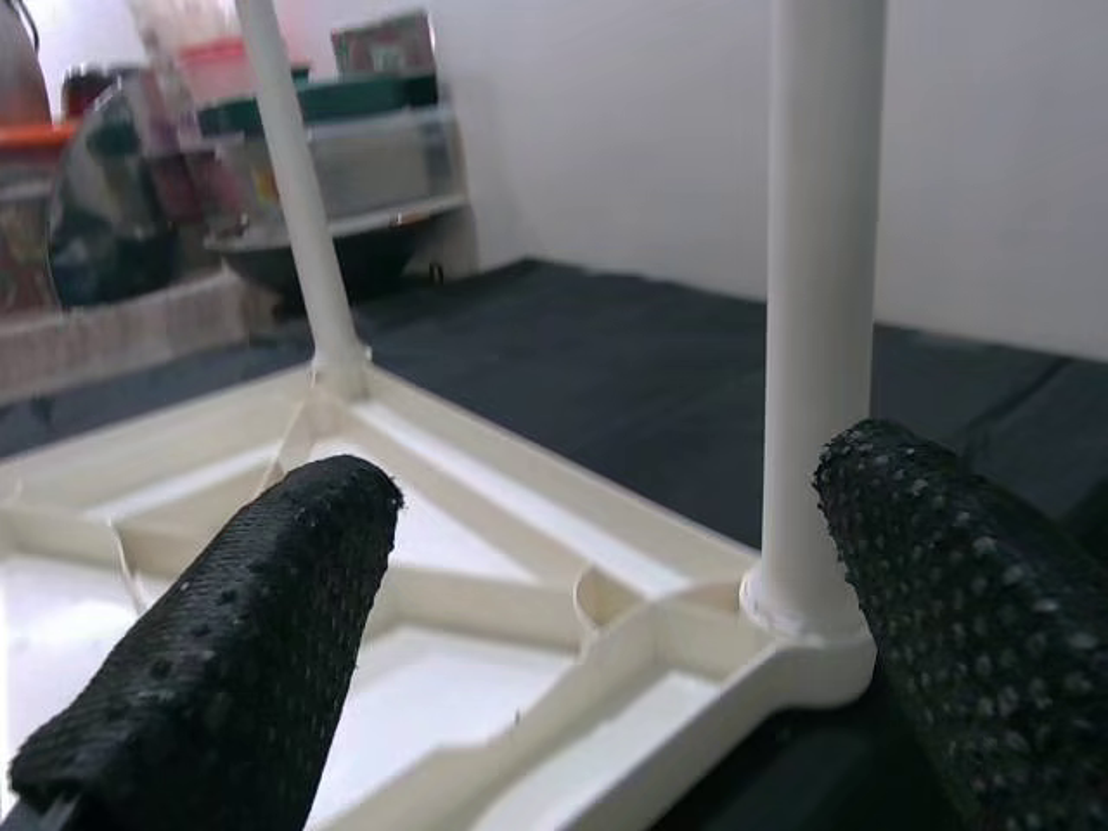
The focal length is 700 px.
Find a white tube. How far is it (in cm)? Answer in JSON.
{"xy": [340, 355], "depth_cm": 61.9}
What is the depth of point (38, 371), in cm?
108.3
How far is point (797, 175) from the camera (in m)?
0.243
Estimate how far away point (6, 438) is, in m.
0.661
